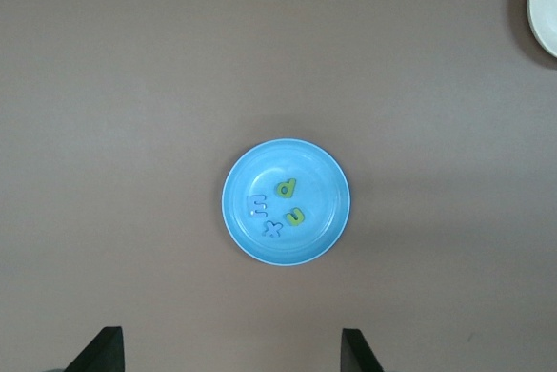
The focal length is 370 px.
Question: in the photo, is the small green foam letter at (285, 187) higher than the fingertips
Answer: Yes.

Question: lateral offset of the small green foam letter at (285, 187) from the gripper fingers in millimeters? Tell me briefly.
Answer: About 57 millimeters right, I think.

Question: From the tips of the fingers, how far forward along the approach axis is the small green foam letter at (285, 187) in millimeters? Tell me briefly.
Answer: Looks like 433 millimeters.

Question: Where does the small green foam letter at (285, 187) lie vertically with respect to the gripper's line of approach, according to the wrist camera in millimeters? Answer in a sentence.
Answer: You need 61 millimeters up.

